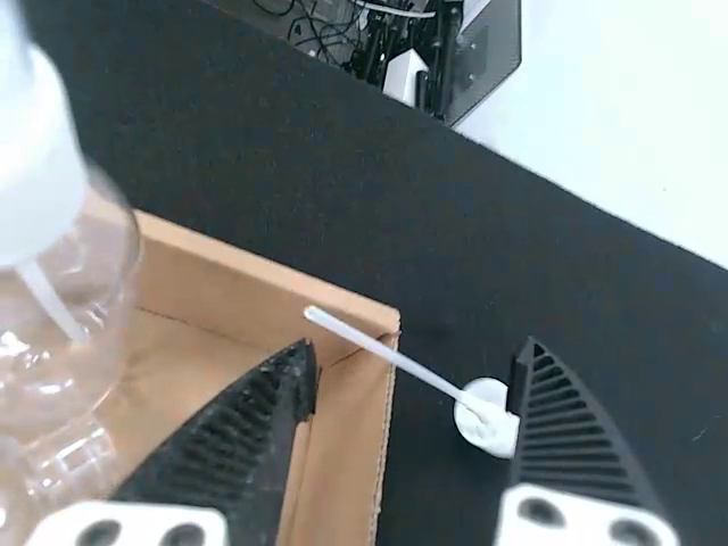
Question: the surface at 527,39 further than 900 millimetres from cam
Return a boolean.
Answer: false

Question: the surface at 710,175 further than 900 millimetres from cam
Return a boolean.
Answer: false

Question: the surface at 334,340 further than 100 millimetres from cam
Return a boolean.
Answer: true

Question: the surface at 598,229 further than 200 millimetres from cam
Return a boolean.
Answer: true

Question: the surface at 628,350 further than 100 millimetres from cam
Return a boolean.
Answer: true

